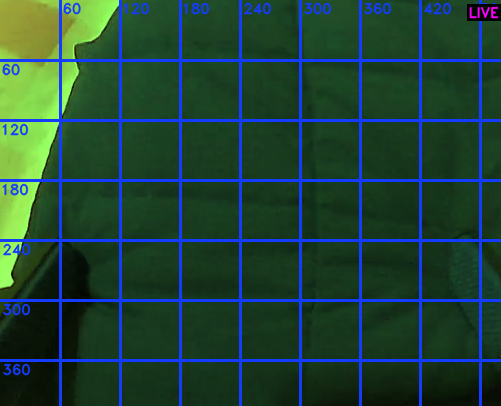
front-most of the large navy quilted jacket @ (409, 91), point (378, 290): point (378, 290)
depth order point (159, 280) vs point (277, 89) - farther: point (277, 89)
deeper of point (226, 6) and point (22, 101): point (22, 101)
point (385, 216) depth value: 0.111 metres
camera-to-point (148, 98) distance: 0.130 metres
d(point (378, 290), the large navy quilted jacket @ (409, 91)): 0.063 metres
